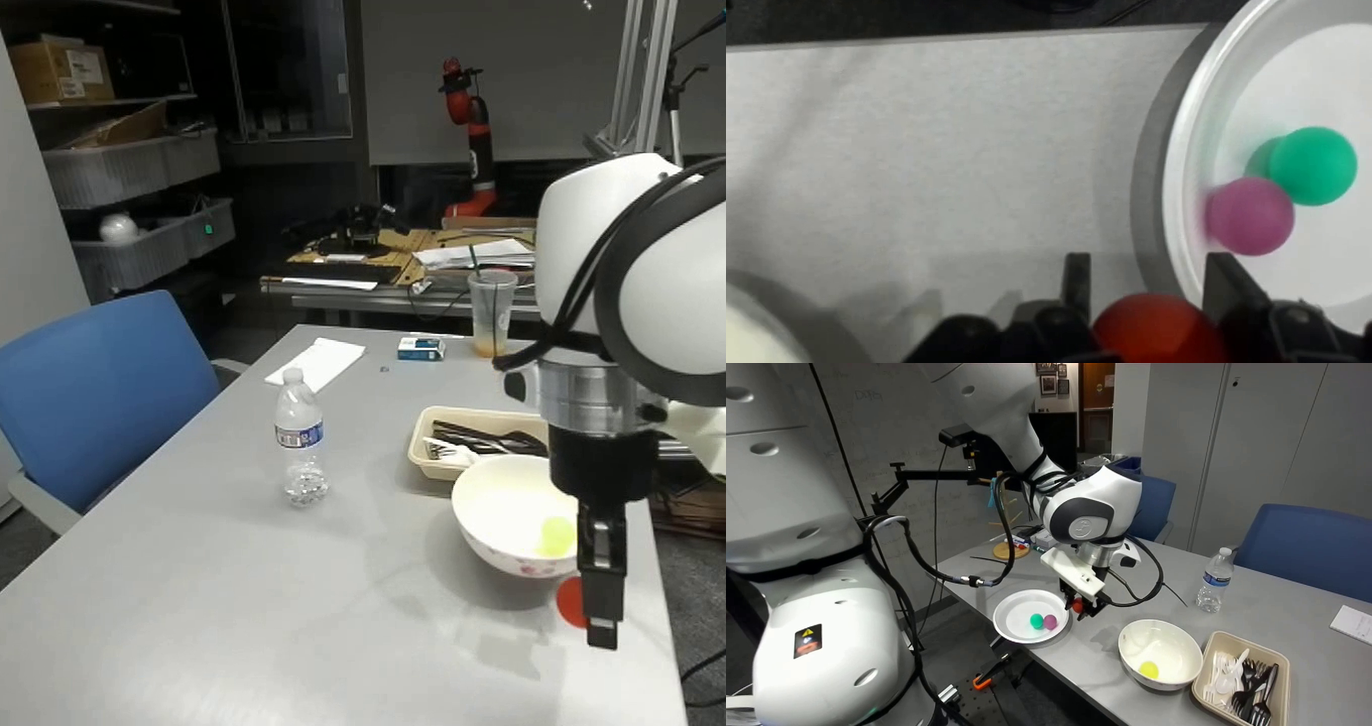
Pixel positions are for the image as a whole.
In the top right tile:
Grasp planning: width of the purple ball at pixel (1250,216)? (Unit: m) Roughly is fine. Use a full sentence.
From the image, the width of the purple ball at pixel (1250,216) is estimated at 0.04 m.

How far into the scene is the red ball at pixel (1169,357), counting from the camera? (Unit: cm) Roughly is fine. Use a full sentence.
The red ball at pixel (1169,357) has a depth from the camera of 15 cm.

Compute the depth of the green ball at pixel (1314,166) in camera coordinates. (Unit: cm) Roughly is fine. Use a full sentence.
The distance from the camera to the green ball at pixel (1314,166) is 27 cm.

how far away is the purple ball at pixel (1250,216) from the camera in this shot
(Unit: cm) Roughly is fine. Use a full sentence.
The range from the camera to the purple ball at pixel (1250,216) is 27 cm.

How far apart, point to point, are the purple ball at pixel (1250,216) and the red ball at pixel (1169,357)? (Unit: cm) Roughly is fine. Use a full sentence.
A straight line from the purple ball at pixel (1250,216) to the red ball at pixel (1169,357) would be 14 cm long.

